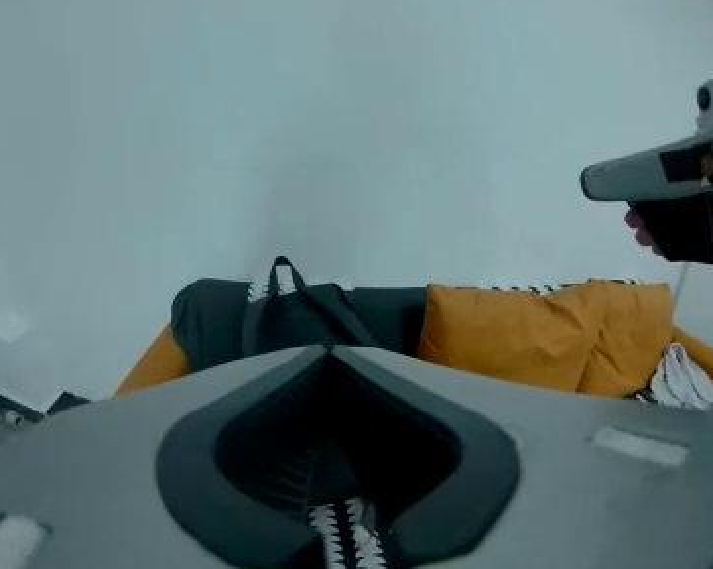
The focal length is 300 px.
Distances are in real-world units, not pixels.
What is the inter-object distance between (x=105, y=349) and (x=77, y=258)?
287 millimetres

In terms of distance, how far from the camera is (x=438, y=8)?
486 millimetres

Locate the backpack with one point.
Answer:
(290, 314)

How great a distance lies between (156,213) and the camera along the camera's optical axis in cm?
60.2

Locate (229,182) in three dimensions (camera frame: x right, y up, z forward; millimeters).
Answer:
(-287, 222, 603)

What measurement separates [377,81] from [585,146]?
66.8 cm

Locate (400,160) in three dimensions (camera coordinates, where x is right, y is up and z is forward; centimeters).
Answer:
(10.6, 28.3, 64.1)

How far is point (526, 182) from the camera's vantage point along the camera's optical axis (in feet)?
2.358

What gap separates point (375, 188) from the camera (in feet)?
2.169

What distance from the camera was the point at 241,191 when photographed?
61.7 cm

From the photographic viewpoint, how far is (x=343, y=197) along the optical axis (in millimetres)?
660

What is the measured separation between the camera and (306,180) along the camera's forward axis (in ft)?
2.062

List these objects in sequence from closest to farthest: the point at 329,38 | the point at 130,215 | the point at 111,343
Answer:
the point at 329,38, the point at 130,215, the point at 111,343

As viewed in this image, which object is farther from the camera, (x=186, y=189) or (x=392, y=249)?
(x=392, y=249)

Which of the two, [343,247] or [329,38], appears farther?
[343,247]

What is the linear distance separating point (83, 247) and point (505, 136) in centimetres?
112.9

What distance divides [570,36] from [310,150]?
813 millimetres

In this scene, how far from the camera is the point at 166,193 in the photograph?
0.587 meters
